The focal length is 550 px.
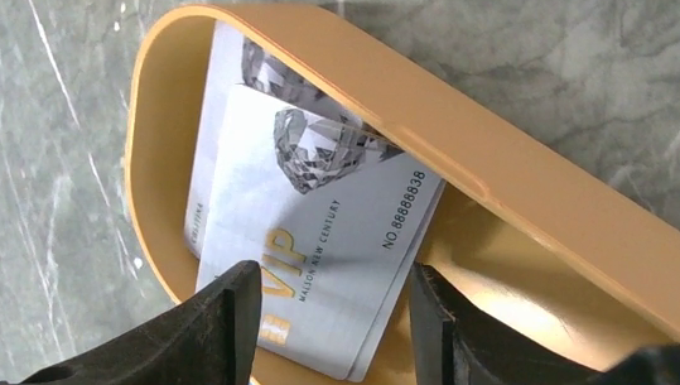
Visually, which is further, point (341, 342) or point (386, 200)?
point (341, 342)

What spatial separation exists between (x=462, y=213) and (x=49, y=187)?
0.283 metres

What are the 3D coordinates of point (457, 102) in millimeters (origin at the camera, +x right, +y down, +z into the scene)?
(27, -21, 127)

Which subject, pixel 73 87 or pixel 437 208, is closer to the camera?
pixel 437 208

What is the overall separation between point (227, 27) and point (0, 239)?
14.99 inches

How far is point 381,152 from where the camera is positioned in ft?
0.443

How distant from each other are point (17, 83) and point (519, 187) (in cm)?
31.8

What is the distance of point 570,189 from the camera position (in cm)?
10.8

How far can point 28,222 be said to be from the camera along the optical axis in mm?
381

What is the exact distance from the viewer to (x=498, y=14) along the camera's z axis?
132 mm

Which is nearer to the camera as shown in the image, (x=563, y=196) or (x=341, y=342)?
(x=563, y=196)

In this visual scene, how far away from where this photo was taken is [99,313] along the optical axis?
0.350m

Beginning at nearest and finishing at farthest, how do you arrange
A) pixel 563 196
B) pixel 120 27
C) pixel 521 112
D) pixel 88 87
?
pixel 563 196 → pixel 521 112 → pixel 120 27 → pixel 88 87

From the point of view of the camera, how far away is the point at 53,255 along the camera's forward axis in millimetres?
369

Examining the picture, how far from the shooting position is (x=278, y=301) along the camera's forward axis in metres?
0.164

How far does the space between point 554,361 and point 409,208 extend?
0.227ft

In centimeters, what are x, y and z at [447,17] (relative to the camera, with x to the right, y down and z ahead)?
(2.8, -4.5, 14.1)

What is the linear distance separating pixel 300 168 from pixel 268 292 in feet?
0.140

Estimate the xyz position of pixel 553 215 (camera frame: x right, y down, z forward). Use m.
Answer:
(0.039, 0.004, 0.098)

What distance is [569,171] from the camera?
11.5 cm

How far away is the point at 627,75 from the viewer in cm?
11.7

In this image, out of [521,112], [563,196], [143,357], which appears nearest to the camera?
[143,357]
